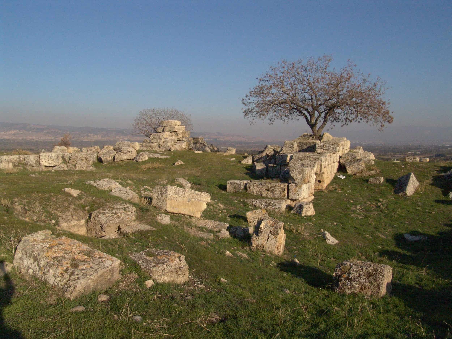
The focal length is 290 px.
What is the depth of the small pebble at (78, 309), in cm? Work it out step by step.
Edges: (69, 310), (85, 309)
Real span ≈ 21.3 cm
Span in the image = sqrt((85 - 69)^2 + (310 - 309)^2) = 16 px
Distance from the camera = focal length * real span / span in the image = 290 * 21.3 / 16 = 386.1 cm
